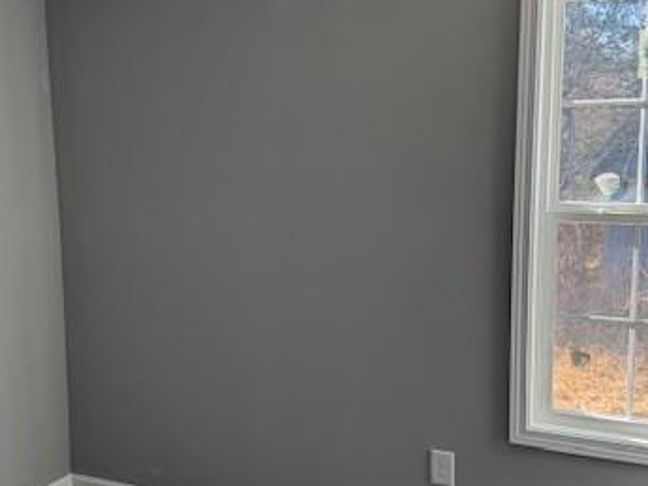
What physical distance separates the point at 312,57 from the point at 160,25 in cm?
65

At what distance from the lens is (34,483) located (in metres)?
3.40

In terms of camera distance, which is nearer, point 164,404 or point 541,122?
point 541,122

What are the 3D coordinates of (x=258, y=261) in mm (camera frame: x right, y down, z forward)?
(-245, 70, 3102)

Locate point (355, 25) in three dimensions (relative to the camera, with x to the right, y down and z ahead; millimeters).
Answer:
(106, -733, 2842)

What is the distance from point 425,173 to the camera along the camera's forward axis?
2793 millimetres

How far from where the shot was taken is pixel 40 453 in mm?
3429

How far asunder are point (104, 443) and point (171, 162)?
48.9 inches

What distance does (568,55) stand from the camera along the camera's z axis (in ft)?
8.62

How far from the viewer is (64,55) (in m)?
3.36

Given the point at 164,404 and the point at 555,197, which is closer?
the point at 555,197

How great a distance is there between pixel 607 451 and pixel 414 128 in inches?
47.1

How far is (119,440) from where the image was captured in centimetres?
347

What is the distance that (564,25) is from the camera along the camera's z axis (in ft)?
8.58

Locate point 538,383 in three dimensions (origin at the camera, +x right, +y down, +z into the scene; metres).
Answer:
(0.70, 0.46, 2.75)

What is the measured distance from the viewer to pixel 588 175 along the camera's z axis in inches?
104

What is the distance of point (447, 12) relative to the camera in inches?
107

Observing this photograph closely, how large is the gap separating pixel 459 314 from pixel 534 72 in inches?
32.0

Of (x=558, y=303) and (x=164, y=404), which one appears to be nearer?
(x=558, y=303)

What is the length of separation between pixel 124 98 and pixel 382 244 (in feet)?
3.91

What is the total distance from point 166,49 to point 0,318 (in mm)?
1211
